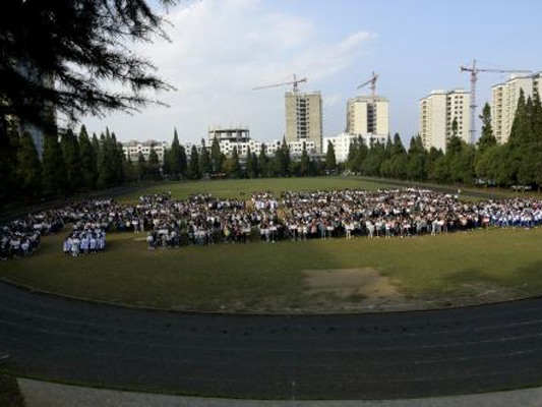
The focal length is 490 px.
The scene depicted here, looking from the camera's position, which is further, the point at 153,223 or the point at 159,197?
the point at 159,197

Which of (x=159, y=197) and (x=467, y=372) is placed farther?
(x=159, y=197)

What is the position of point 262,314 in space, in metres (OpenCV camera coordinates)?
(-0.25, 3.39, 15.04)

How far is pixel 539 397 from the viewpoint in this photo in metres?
8.94

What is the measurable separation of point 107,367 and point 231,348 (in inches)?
116

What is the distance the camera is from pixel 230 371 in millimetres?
10854

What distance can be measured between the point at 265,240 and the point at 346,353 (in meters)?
18.8

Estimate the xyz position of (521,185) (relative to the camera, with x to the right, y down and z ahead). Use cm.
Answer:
(3125, -222, 6168)

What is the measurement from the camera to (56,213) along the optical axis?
1581 inches

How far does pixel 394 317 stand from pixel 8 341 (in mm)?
10633

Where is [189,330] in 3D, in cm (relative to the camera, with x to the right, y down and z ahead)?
(-227, 354, 1383)

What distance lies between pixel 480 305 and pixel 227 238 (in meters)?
17.5

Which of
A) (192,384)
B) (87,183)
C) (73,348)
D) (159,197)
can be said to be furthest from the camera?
(87,183)

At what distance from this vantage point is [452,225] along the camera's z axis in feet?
107

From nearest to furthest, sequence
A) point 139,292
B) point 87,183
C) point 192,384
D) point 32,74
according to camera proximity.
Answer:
point 32,74 → point 192,384 → point 139,292 → point 87,183

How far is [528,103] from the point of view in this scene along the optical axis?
64.9 metres

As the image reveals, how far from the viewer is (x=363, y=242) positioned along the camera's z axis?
28795mm

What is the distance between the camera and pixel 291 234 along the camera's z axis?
31.5 m

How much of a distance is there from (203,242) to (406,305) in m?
16.1

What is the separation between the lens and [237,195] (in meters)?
64.8

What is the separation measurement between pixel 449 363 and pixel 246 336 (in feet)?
16.9

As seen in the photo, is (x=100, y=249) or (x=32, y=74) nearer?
(x=32, y=74)

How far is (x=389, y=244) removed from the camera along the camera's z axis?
27.7 m
